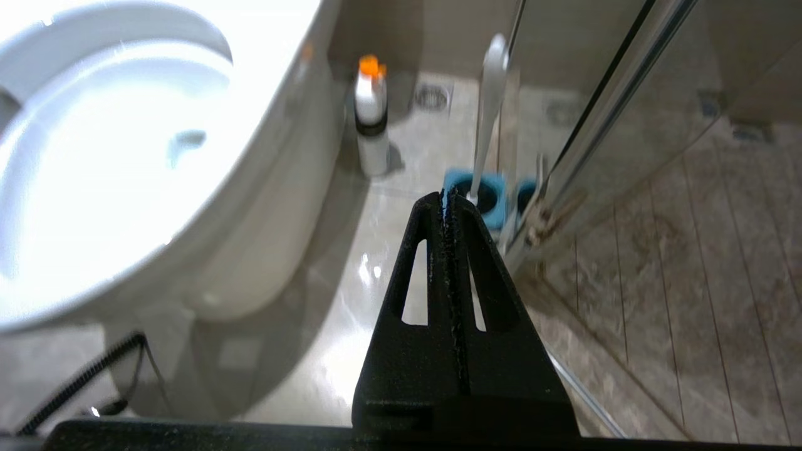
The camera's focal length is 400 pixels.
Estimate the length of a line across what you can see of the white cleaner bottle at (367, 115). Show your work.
True size: about 5.4 cm
Endpoints: (355, 116), (386, 115)
Apparent size = sqrt((386 - 355)^2 + (116 - 115)^2) = 31 px
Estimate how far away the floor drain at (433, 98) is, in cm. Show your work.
True size: about 8.1 cm
Endpoints: (414, 98), (448, 98)
Apparent size = 448 - 414 = 34 px
Depth = focal length * true size / apparent size = 400 * 8.1 / 34 = 95.3 cm
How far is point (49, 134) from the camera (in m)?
0.505
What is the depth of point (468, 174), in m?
0.653
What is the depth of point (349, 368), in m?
0.689
